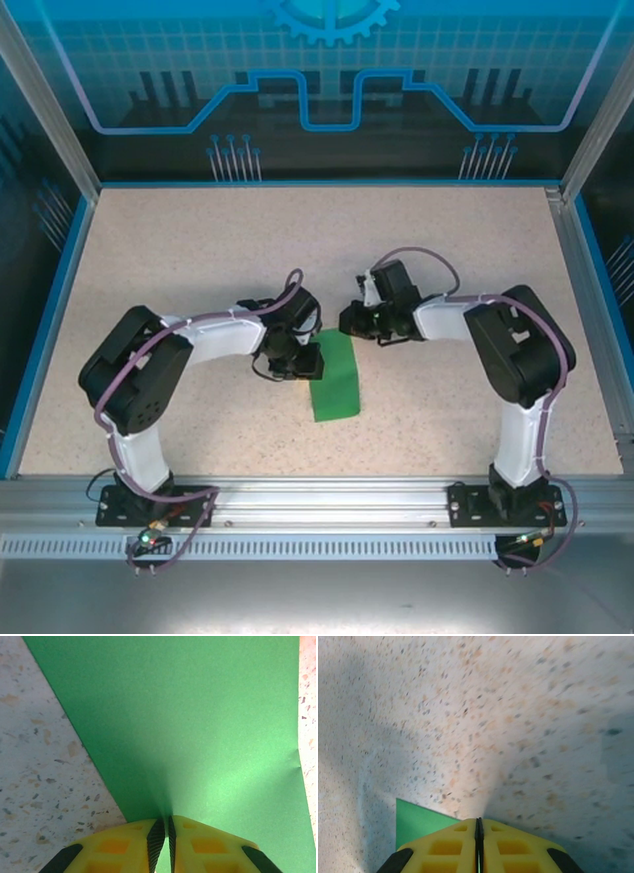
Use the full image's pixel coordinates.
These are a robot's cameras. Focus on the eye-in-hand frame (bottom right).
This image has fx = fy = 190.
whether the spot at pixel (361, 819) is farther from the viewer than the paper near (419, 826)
Yes
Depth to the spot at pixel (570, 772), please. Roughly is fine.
7 centimeters
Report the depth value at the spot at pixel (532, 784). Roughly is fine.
8 centimeters
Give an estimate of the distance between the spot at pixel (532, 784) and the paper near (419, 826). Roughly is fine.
9 centimeters
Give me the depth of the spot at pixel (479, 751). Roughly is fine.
10 centimeters
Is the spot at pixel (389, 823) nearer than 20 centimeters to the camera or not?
Yes
